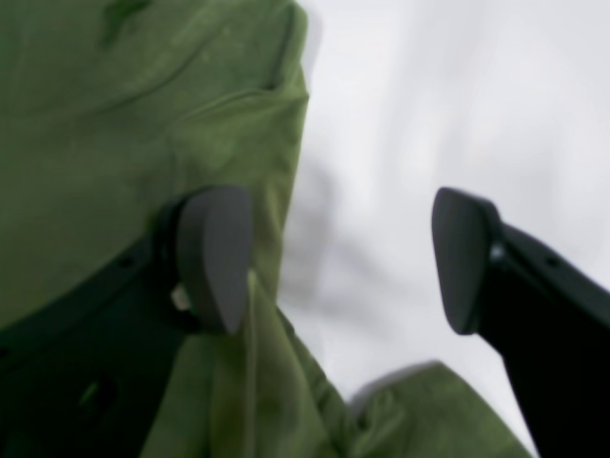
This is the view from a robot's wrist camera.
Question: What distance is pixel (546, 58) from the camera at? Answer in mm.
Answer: 226

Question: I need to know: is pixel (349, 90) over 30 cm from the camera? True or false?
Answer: false

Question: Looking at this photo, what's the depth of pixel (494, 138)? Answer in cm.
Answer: 22.6

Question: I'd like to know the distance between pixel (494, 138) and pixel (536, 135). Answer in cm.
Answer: 2.9

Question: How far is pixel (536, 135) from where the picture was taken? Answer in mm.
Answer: 223

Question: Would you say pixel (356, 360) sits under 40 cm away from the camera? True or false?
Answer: true

